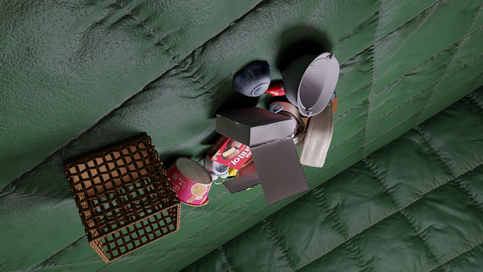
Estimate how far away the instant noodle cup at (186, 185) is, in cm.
113.1
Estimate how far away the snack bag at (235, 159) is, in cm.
136.3
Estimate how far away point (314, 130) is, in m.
1.125
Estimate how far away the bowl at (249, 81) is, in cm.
91.6
